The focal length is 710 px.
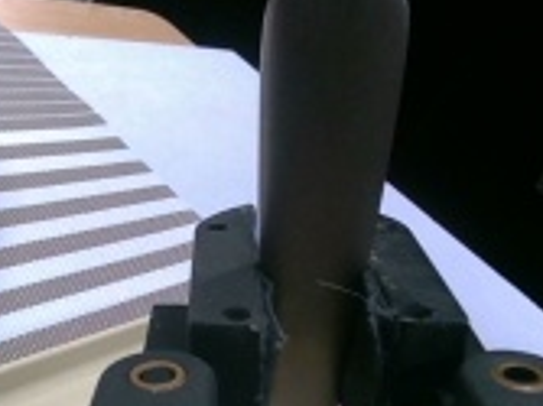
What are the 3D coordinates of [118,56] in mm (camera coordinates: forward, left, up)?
(531, 115, 108)

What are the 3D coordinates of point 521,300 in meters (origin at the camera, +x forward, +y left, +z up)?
(0.532, -0.185, -0.073)

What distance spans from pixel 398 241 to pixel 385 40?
1.21 inches

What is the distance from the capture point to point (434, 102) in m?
1.276

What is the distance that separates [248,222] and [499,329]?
402mm

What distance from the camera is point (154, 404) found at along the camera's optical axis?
0.216 feet

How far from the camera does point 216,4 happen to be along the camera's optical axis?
1.527 metres

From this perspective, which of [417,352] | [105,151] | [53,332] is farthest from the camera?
[105,151]

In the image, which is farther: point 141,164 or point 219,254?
point 141,164

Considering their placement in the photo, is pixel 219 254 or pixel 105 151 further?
pixel 105 151

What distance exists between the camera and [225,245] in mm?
100

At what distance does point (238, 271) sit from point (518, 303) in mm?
477

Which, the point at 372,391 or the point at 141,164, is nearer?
the point at 372,391

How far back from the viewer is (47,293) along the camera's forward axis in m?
0.287

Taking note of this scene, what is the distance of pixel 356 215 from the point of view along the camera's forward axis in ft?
0.289

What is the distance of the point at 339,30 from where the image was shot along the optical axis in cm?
7.9

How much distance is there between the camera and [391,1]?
0.079m

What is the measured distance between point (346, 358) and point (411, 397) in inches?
0.63

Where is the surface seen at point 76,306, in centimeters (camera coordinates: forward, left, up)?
(29.1, 8.2, -4.4)

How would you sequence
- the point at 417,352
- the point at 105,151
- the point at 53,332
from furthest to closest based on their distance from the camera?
the point at 105,151 → the point at 53,332 → the point at 417,352

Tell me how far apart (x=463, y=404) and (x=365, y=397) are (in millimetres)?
15

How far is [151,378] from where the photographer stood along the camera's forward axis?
0.072 meters

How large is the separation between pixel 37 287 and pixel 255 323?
0.231 m
